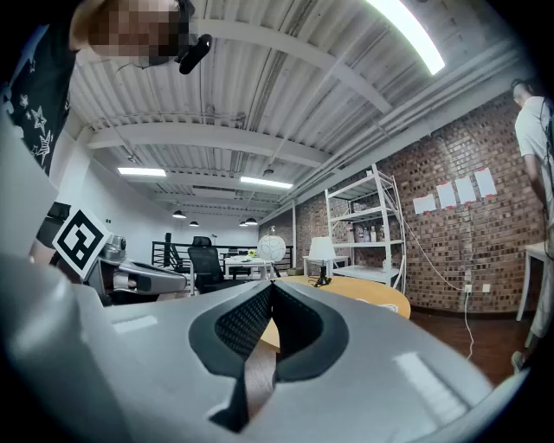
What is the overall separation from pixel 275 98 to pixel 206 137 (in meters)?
1.15

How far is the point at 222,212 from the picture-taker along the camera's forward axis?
4.87 meters

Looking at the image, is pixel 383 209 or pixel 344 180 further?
pixel 344 180

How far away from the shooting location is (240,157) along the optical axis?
2.68 meters

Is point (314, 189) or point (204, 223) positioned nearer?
point (314, 189)

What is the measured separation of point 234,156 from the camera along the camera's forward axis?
261.8 cm

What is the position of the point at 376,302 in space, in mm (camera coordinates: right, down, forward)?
(495, 424, 484)

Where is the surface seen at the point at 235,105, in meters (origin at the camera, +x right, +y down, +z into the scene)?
(-0.586, -1.578, 1.468)

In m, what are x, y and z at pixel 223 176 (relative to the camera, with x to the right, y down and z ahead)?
(-1.462, -1.121, 3.393)

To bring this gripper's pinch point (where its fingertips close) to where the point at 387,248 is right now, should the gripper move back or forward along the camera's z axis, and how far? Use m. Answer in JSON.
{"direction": "forward", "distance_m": 1.040}

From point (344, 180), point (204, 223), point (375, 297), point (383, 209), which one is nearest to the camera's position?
point (375, 297)

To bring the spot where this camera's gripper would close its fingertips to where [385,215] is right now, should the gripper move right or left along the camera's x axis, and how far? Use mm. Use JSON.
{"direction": "right", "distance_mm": 1228}

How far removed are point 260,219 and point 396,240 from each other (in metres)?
4.82

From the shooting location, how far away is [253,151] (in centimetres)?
203.6

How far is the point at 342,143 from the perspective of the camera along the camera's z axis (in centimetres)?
217.1

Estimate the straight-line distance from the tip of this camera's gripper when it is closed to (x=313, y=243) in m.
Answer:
0.89

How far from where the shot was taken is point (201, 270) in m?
1.58

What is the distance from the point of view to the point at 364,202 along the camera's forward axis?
6.640 ft

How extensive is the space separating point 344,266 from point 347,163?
6.755ft

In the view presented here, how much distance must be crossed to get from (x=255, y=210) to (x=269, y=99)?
4299 millimetres

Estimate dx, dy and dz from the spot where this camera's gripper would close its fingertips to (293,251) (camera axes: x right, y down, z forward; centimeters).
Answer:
(54.7, 100.6, 383.1)

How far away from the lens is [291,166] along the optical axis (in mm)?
3022

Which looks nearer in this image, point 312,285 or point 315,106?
point 312,285

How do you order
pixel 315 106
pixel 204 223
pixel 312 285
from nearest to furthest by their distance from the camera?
pixel 312 285 → pixel 315 106 → pixel 204 223

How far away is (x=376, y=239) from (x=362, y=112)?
1872mm

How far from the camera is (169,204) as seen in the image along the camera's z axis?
4.26 m

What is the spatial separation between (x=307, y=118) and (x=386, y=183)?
1529 millimetres
